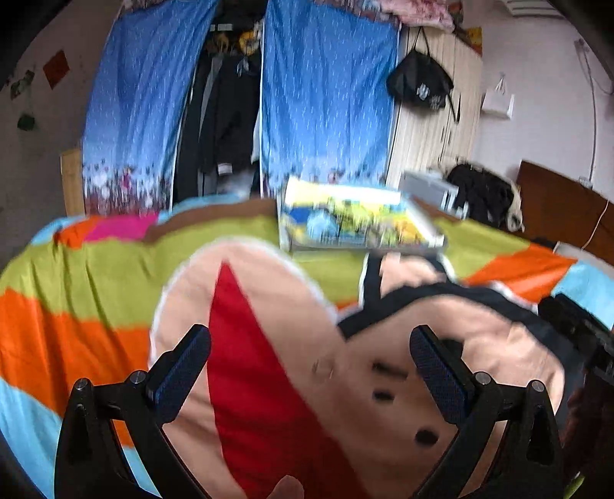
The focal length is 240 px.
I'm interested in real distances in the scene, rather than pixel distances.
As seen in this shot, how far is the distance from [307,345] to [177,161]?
1009 mm

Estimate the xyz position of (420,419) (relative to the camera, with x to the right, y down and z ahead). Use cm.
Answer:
(12.9, 18.6, 20.2)

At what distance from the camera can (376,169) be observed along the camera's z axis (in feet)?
3.537

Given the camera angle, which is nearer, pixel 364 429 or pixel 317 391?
pixel 364 429

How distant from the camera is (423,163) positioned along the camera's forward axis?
1174 millimetres

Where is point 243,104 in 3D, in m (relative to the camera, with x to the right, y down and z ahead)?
(-0.298, -0.699, 0.874)

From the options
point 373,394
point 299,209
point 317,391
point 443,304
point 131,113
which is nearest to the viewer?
point 373,394

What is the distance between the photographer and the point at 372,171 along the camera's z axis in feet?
3.521

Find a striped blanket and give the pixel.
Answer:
[77, 276]

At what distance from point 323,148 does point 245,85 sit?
0.491 metres

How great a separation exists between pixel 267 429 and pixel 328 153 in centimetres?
108.6

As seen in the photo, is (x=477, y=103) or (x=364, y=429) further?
(x=477, y=103)

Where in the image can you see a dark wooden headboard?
(557, 207)

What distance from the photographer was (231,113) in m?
0.864

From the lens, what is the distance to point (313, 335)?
323 mm

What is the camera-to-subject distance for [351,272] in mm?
390

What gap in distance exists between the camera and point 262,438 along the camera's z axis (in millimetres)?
187

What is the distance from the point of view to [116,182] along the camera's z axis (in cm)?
83.4

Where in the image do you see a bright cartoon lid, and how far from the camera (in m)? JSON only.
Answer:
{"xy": [357, 223], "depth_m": 0.502}

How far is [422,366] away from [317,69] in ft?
3.884
